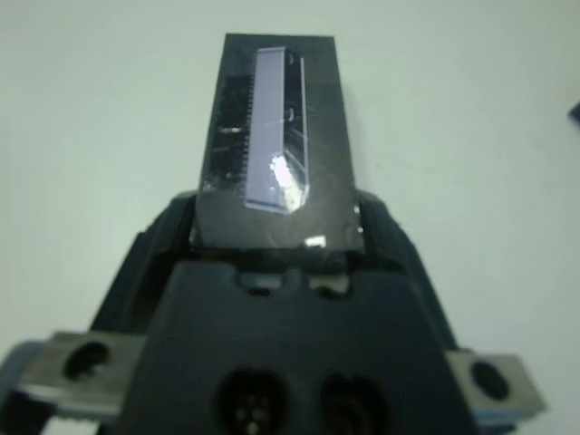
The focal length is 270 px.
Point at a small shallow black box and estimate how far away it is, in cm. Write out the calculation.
Location: (276, 186)
Opposite edges: (207, 140), (348, 144)
Size in the image = √((348 − 207)² + (144 − 140)²) = 141 px
Real size ≈ 5.3 cm
Distance from the camera = focal length × real size ÷ size in the image = 270 × 5.3 ÷ 141 = 10.1 cm
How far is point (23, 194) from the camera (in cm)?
15.4
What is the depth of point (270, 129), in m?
0.103
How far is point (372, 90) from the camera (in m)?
0.179
